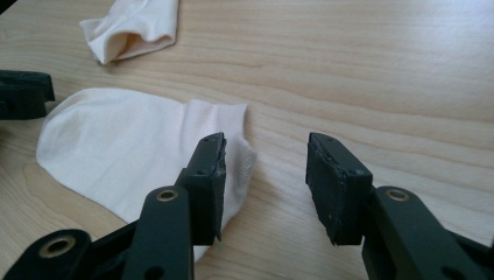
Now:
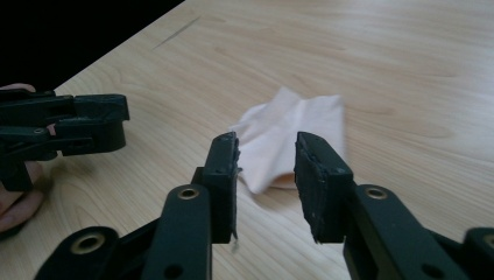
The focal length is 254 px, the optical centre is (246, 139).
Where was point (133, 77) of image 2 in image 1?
[17, 31]
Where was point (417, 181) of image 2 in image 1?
[227, 18]
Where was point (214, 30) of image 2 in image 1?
out of view
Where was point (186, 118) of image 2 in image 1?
[63, 42]
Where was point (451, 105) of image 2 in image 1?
out of view
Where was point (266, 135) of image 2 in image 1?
[115, 24]
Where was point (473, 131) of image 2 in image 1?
out of view
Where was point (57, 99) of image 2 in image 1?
moved
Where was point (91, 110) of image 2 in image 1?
moved
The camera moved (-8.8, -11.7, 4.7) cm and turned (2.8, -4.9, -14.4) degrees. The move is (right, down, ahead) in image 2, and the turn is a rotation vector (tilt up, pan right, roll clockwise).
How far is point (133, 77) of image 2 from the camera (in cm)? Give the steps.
Match in image 1: (17, 31)
Lens distortion: small
Corrected for the turn = (17, 31) rotated by (-2.8, 4.9, 14.4) degrees = (87, 6)
Shift in y = 6 - 77 = -71 px
Pixels from centre = 6 - 139 = -133 px
Depth = (focal length * move down - pixels from centre * move ahead) / shift = (254 * (-11.7) - (-133) * 4.7) / (-71) = (-2971.8 - (-625.1)) / (-71) = -2346.7 / (-71) = 33.1 cm
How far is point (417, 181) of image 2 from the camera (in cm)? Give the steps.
Match in image 1: (227, 18)
Lens distortion: small
Corrected for the turn = (227, 18) rotated by (-2.8, 4.9, 14.4) degrees = (277, 34)
Shift in y = 34 - 181 = -147 px
Pixels from centre = 34 - 139 = -105 px
Depth = (focal length * move down - pixels from centre * move ahead) / shift = (254 * (-11.7) - (-105) * 4.7) / (-147) = (-2971.8 - (-493.5)) / (-147) = -2478.3 / (-147) = 16.9 cm
